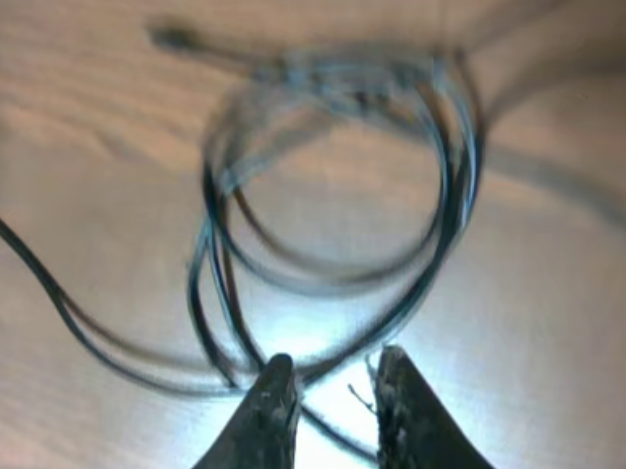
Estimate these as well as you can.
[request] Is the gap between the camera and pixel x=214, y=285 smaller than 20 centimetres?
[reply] nope
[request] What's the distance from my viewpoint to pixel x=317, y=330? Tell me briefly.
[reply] From the viewpoint of this photo, pixel x=317, y=330 is 26.1 centimetres away.
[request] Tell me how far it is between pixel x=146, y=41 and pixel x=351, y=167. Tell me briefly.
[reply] The segment joining pixel x=146, y=41 and pixel x=351, y=167 has a length of 13.4 centimetres.
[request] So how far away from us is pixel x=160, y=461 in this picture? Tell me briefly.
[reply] The distance from the camera to pixel x=160, y=461 is 29.3 centimetres.
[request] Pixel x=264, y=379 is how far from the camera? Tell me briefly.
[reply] The distance from the camera to pixel x=264, y=379 is 8.2 centimetres.
